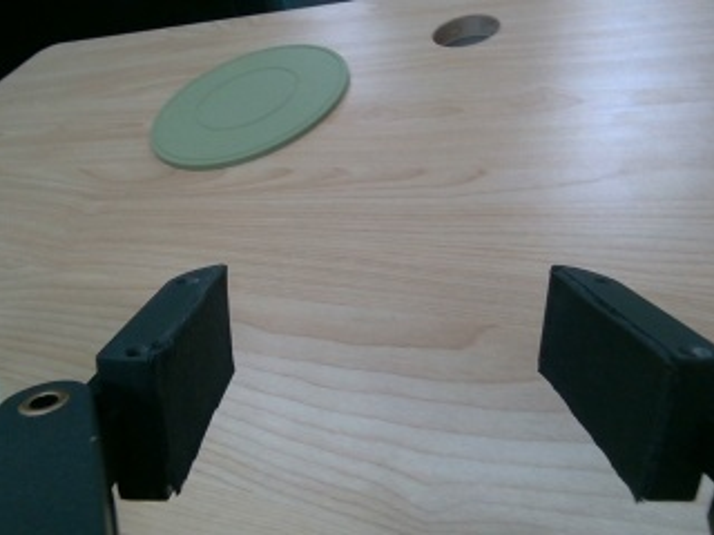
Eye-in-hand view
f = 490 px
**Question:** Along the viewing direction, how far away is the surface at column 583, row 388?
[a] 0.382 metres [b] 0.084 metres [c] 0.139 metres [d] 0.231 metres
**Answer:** b

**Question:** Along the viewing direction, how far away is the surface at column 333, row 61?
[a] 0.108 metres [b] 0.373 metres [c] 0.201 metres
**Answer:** b

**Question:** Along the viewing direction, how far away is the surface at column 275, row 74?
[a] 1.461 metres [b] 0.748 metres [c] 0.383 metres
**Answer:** c

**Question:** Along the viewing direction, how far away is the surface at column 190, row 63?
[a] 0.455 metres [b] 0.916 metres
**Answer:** a

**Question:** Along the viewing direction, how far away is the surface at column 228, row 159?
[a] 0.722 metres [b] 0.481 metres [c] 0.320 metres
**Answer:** c

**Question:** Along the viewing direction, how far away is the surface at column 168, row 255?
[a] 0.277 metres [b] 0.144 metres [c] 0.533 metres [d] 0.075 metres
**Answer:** a

